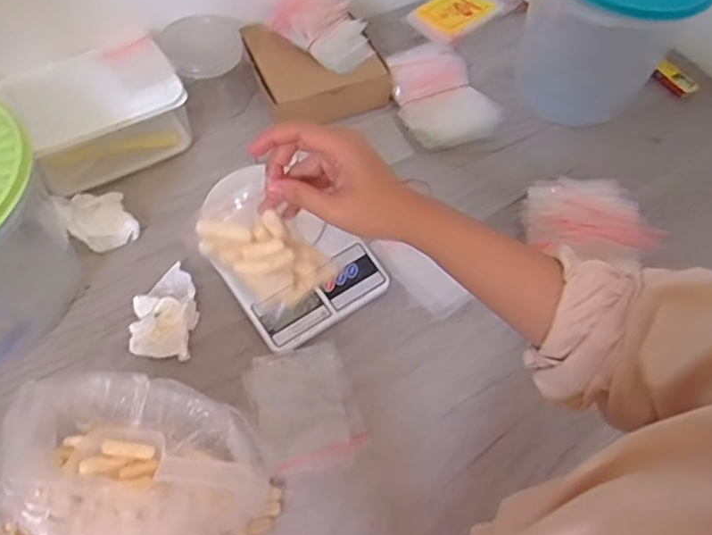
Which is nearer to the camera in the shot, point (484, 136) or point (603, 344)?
point (603, 344)

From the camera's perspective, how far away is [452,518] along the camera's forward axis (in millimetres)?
523

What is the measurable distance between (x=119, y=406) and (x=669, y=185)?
737 mm

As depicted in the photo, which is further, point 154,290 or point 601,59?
point 601,59

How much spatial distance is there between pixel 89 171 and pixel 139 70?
0.454 ft

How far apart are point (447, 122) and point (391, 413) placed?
0.39m

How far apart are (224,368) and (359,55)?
0.43m

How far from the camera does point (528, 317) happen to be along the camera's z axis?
41.9 cm

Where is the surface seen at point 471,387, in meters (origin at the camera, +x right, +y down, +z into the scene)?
(0.118, 0.122, 0.591)

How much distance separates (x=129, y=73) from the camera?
2.168 feet

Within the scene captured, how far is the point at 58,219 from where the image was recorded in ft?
2.06

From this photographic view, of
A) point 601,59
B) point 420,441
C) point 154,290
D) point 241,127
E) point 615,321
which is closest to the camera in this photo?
point 615,321

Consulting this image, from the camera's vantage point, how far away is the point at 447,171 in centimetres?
74.1

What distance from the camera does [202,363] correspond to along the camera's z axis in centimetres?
59.5

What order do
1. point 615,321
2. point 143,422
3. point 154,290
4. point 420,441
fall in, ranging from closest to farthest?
point 615,321, point 143,422, point 420,441, point 154,290

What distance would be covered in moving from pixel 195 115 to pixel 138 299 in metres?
0.27

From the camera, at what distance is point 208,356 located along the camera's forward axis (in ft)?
1.96

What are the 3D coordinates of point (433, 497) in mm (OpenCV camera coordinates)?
(71, 210, 532)

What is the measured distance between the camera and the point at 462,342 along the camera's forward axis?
24.14 inches

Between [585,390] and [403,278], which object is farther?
[403,278]

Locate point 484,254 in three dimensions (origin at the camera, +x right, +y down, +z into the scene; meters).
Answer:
(0.092, -0.009, 0.413)

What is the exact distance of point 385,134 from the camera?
725mm

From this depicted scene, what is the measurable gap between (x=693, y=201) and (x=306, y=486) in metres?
0.64
